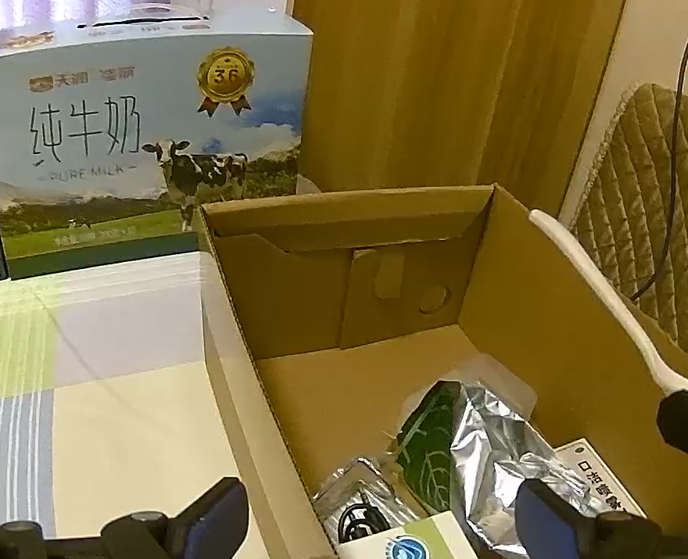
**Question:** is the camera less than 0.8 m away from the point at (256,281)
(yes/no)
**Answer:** Yes

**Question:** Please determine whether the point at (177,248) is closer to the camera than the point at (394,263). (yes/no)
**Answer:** No

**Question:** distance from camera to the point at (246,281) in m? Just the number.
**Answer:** 0.365

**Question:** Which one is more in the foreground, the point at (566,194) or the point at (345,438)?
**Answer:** point at (345,438)

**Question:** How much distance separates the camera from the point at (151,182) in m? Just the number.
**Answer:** 0.462

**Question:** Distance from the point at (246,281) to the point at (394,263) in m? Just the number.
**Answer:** 0.101

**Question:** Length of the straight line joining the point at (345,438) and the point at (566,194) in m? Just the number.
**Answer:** 0.683

